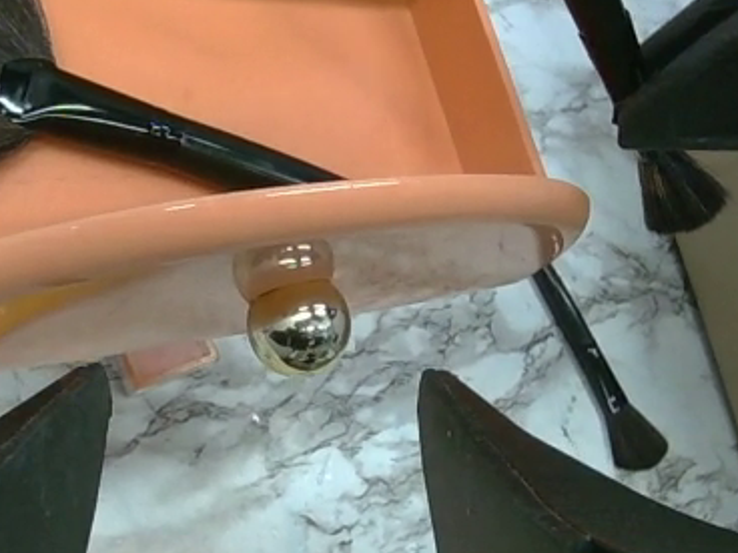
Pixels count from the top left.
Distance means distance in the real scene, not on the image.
Straight-line distance, pixel (580, 437) to pixel (9, 253): 42.4 cm.
The camera sees pixel (384, 237) at a depth of 15.1 cm.
The vector from pixel (384, 237) to pixel (626, 155) has a length of 51.4 cm.
Seen from the camera, pixel (580, 437) lies at a depth of 48.6 cm.
Pixel (237, 361) sits 38.6 cm from the camera.
Pixel (47, 463) has a depth from the camera of 10.7 cm.
Comparing pixel (301, 273) and pixel (9, 253), the smaller distance from the camera belongs to pixel (9, 253).
The camera is separated from pixel (626, 155) by 62.0 cm.
